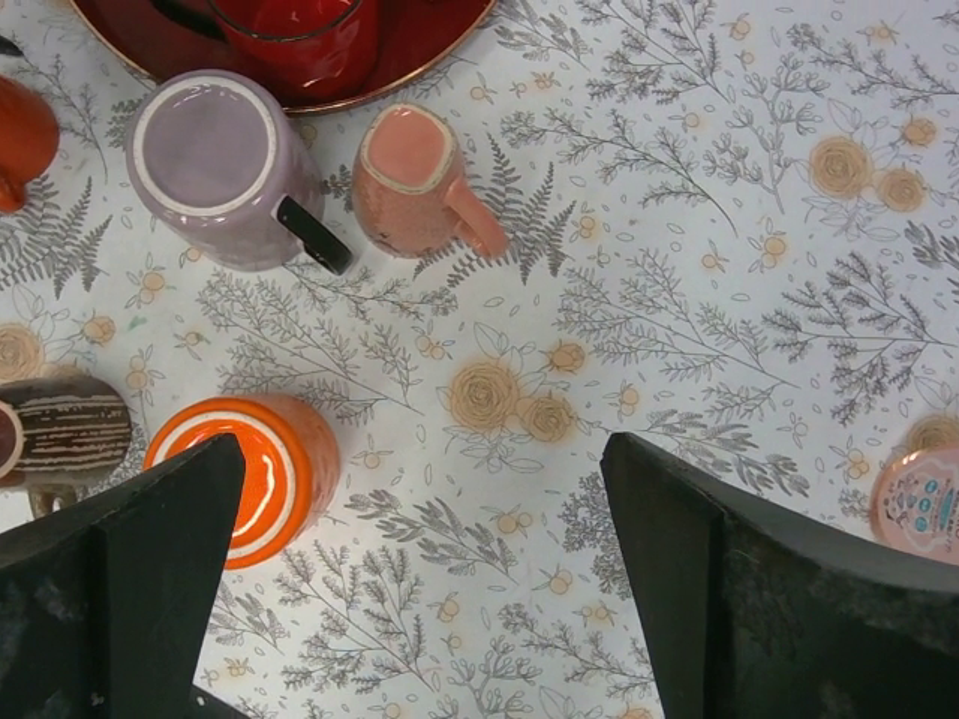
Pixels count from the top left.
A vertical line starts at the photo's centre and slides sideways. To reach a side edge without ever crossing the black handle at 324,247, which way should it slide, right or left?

Right.

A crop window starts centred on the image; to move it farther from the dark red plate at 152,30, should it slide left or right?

Right.

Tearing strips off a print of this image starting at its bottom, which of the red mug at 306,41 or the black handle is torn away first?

The black handle.

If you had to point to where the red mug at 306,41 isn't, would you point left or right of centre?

Right.

